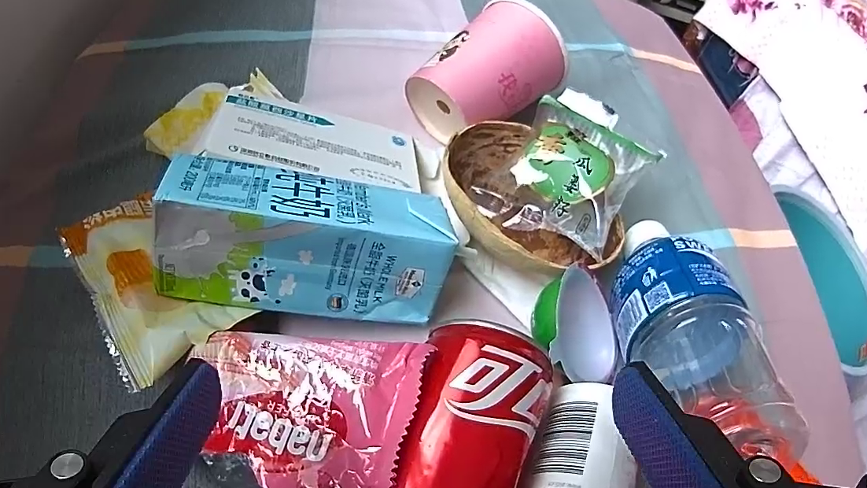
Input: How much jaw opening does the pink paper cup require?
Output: 5.4 centimeters
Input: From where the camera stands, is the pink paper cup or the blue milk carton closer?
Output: the blue milk carton
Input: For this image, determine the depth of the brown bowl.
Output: 24.3 centimeters
